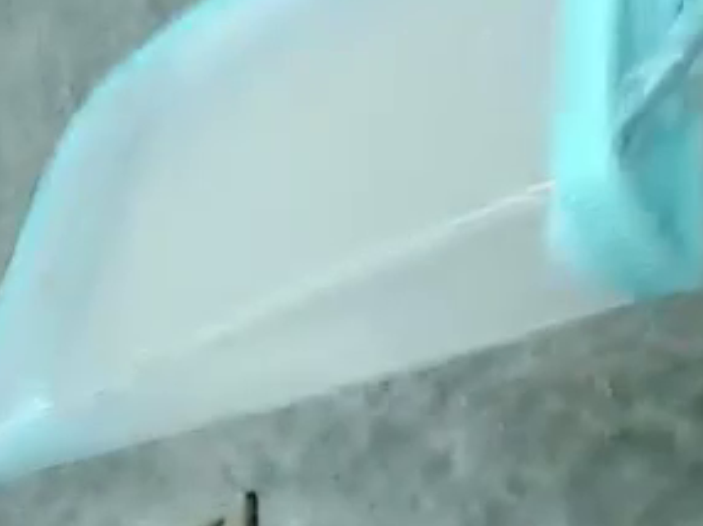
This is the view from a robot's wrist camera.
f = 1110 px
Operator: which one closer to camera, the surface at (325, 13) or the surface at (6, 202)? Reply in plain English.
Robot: Pretty sure it's the surface at (325, 13).
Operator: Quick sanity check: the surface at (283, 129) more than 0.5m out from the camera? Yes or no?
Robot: No
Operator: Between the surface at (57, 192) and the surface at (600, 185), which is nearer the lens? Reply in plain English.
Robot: the surface at (600, 185)
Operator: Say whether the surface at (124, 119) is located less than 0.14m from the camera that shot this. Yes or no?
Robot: No
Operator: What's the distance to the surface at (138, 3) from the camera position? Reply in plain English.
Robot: 0.33m or so.
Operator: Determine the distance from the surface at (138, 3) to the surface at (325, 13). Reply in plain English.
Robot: Somewhere around 0.10m.
